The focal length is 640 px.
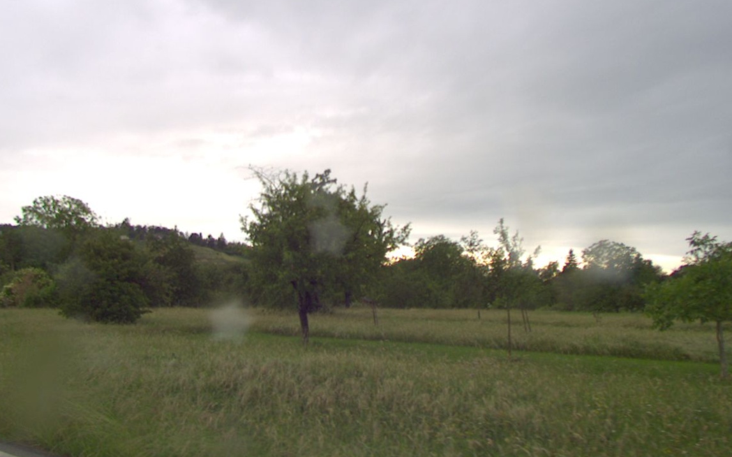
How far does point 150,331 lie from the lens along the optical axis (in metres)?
30.0

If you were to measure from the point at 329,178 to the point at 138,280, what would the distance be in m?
16.3

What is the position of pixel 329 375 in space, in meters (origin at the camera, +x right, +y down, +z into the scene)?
(-0.57, 2.22, 9.80)

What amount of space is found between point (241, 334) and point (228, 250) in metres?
9.89

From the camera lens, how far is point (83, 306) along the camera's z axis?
28.0m

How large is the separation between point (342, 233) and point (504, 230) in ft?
17.9

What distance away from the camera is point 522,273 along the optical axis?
17.3 m

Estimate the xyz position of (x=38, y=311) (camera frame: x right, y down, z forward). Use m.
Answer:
(-24.76, 6.08, 45.43)

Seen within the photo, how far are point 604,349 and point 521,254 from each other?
18.6 ft

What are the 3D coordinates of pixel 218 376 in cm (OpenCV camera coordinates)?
(-228, 223, 956)

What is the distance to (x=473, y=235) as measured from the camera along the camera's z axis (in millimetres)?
18294

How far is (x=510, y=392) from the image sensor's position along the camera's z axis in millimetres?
9685

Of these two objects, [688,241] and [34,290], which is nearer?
[688,241]

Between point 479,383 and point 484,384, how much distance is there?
0.70 meters

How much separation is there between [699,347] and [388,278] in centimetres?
1021

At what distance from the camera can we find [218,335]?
29.1 meters

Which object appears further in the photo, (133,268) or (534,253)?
(133,268)

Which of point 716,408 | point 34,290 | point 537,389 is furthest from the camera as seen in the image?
point 34,290

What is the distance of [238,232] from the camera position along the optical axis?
21986 millimetres

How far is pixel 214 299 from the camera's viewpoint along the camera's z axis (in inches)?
2667

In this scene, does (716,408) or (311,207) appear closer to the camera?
(716,408)

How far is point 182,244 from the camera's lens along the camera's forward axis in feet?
217

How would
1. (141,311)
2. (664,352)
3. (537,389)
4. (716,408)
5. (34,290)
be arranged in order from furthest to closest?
1. (34,290)
2. (141,311)
3. (664,352)
4. (537,389)
5. (716,408)
